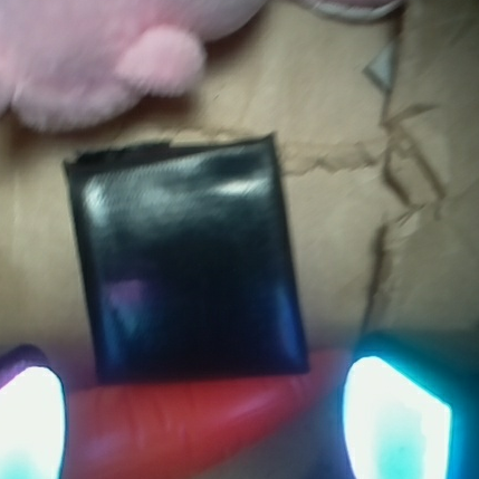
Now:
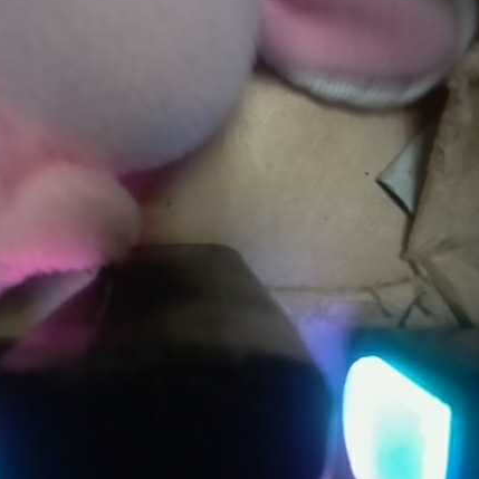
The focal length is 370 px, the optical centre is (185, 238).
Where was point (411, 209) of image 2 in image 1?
[388, 86]
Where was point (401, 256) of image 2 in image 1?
[380, 123]
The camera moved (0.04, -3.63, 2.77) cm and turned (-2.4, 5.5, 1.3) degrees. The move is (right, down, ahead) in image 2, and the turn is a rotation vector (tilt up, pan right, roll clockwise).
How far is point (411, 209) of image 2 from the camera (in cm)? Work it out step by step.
In image 1: (388, 86)
Lens distortion: too large to triangulate
Depth by eye ≈ 6.2 cm
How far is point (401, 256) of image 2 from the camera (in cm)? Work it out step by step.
In image 1: (380, 123)
Lens distortion: too large to triangulate
Depth by eye ≈ 6.3 cm
